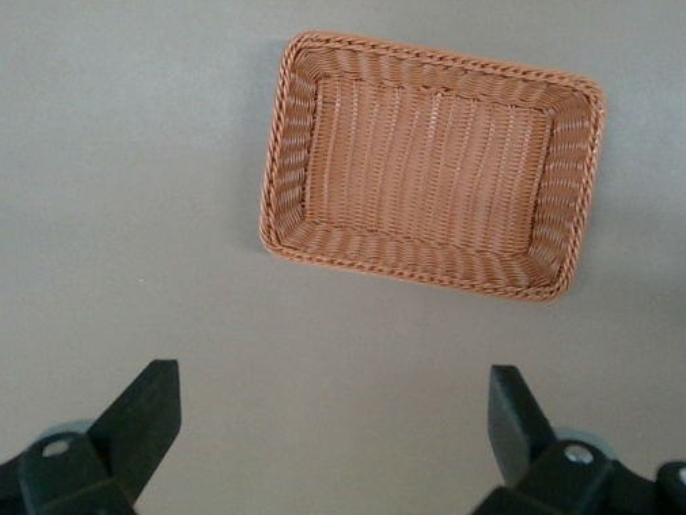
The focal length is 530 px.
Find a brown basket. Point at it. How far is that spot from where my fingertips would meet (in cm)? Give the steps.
Where the fingertips would meet: at (335, 393), depth: about 16.4 cm
Brown basket: at (425, 165), depth: about 61.8 cm
Ahead = object depth - fingertip depth = 61.8 - 16.4 = 45.4 cm
Right of the fingertips: about 7.8 cm
Down from the fingertips: about -9.7 cm
Straight-line distance = sqrt(ahead^2 + right^2 + down^2) = sqrt(45.4^2 + 7.8^2 + (-9.7)^2) = 47.1 cm
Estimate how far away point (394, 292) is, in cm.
63.6
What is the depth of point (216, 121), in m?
0.62
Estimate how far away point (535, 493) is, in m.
0.09
